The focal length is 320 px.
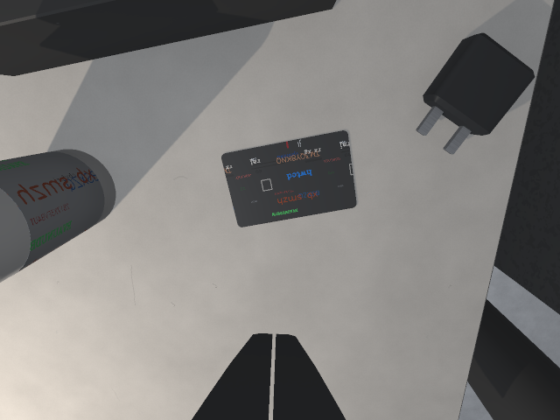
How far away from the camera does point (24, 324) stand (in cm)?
25.9

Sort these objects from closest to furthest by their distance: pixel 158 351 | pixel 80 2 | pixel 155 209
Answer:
pixel 80 2 → pixel 155 209 → pixel 158 351

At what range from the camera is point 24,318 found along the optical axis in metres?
0.257

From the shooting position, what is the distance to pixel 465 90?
0.594 feet

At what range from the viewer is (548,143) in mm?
504

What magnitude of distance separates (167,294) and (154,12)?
0.190 metres

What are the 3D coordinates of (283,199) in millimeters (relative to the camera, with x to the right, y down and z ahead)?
(3, -7, 223)

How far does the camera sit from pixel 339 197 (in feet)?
0.728

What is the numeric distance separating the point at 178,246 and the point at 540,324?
3.965ft

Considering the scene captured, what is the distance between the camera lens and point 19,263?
14.8 centimetres

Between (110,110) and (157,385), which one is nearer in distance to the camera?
(110,110)

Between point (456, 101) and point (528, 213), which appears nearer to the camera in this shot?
point (456, 101)

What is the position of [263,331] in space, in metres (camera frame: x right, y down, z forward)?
(-0.013, 0.098, 0.257)

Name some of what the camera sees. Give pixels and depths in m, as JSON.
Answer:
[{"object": "card", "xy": [290, 178], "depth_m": 0.218}, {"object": "charger", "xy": [475, 88], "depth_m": 0.181}]

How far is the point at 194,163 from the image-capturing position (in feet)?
0.712

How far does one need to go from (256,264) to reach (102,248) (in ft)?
0.379

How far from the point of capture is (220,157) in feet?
0.707

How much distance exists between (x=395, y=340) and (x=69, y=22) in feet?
0.945
